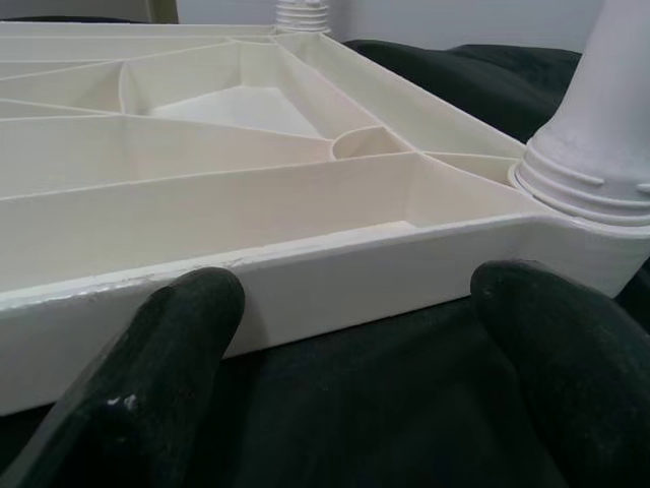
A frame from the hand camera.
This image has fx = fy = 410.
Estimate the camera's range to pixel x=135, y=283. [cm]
8.9 cm
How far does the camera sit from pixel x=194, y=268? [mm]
93 mm
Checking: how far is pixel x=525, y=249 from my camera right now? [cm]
12.1 cm
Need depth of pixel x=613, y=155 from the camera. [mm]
121 mm
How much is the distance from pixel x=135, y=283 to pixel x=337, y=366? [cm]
6.0 cm
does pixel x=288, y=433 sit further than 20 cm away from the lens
no
